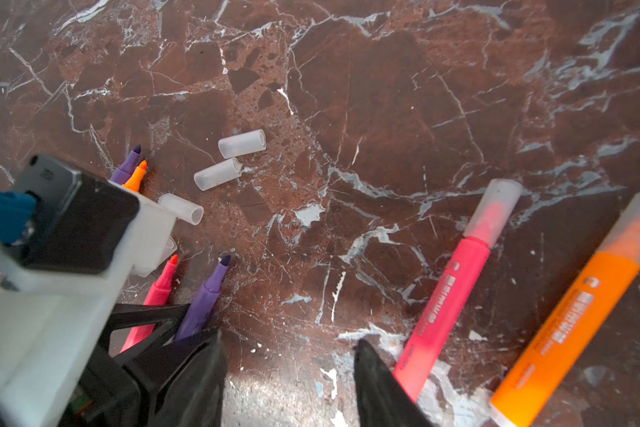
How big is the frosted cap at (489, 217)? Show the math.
Actual size ≈ 3.6 cm
Edge pixels: (479, 239), (509, 179)
Apparent size = √((509 - 479)² + (239 - 179)²) = 67 px
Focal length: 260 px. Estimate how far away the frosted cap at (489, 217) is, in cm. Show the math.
Distance from the camera = focal length · actual size / apparent size = 260 · 3.6 / 67 = 14.0 cm
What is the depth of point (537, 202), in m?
0.149
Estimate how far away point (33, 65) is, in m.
0.333
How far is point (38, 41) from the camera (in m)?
0.339
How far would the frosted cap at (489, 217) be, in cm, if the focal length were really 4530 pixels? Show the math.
Distance from the camera = focal length · actual size / apparent size = 4530 · 3.6 / 67 = 243.4 cm
